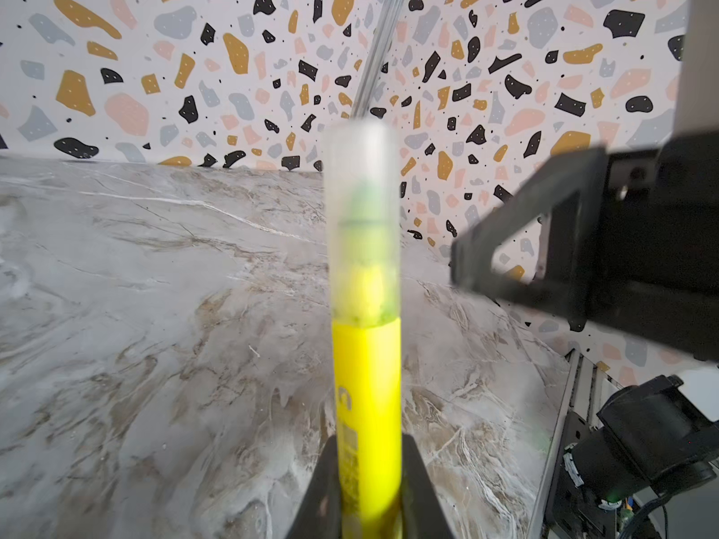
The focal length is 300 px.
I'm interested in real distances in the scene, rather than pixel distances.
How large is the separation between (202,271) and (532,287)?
38.1cm

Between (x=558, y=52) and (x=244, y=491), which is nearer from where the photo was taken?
(x=244, y=491)

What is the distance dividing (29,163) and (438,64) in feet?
2.404

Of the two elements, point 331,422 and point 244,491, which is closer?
point 244,491

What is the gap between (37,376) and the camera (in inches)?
9.73

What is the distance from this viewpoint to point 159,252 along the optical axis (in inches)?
15.49

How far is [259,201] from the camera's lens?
58.0cm

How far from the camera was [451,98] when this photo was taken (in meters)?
0.689

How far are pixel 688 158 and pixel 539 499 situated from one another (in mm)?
361

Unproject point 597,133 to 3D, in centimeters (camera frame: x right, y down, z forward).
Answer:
(43.6, -23.1, 54.2)

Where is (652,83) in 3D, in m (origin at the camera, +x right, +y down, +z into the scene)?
(0.486, -0.288, 0.491)

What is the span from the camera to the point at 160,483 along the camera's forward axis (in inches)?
8.68

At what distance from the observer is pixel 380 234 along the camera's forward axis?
0.061 m

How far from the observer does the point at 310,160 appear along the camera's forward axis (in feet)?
2.727

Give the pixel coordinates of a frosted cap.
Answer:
(361, 210)

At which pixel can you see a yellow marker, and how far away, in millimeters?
(367, 396), 64 millimeters

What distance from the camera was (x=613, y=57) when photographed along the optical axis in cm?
51.6

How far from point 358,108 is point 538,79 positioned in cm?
42.6
